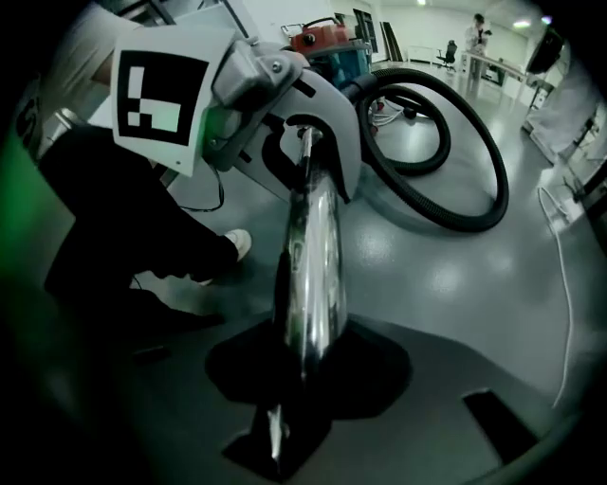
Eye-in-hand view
Query: Which is farther from the spot the photo was taken from, pixel x=405, y=152 or pixel x=294, y=131?
Result: Pixel x=294, y=131
Query: Which of pixel x=256, y=206 and pixel x=359, y=304 is at the front, depth-wise?
Result: Pixel x=359, y=304
Query: What's the range from the camera to pixel x=379, y=130?
Result: 49.7 centimeters
Query: How far is pixel x=368, y=170 to pixel x=359, y=304?
Result: 40.2 centimeters
Query: Is the gap between the camera and pixel x=368, y=170 smaller than 100 centimeters? Return a boolean.
Result: True
Query: Can you estimate how far pixel x=417, y=248 is from pixel x=256, y=206?
Result: 56.3 centimeters
